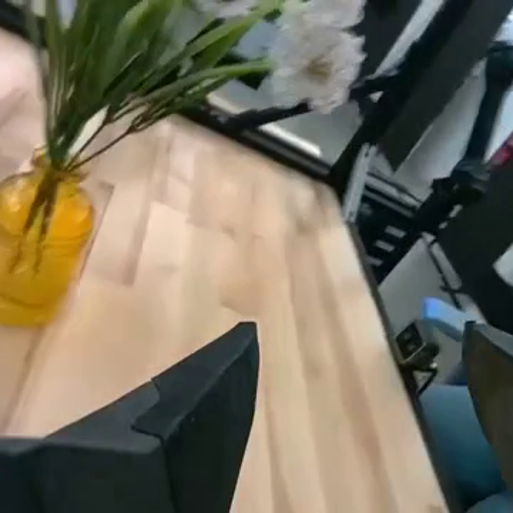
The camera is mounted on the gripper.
**Question:** Is the gap between the fingertips and the yellow vase at (29, 254) smaller than 6 inches? Yes or no?
**Answer:** no

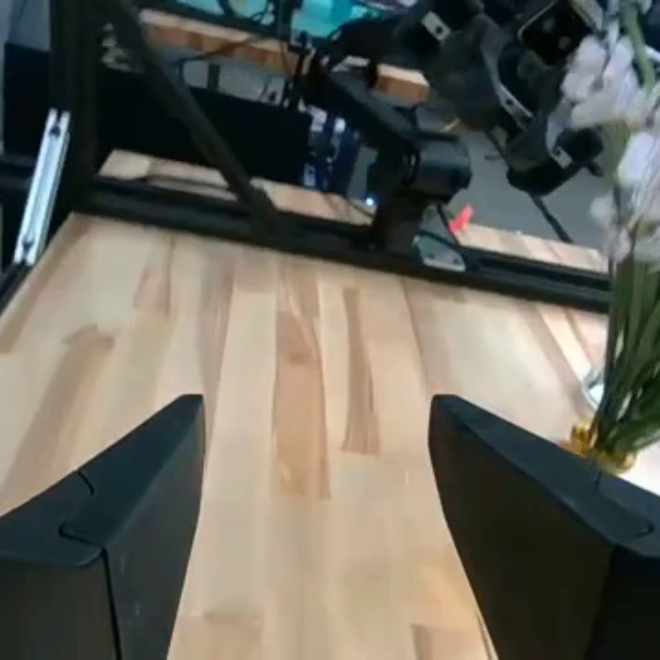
**Question:** Is the gap between the fingertips and the yellow vase at (582, 431) smaller than 6 inches? Yes or no?
**Answer:** no

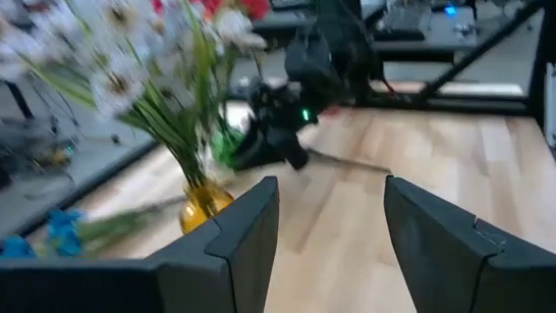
**Question:** Is the gap between the fingertips and the yellow vase at (192, 215) smaller than 22 inches? Yes or no?
**Answer:** yes

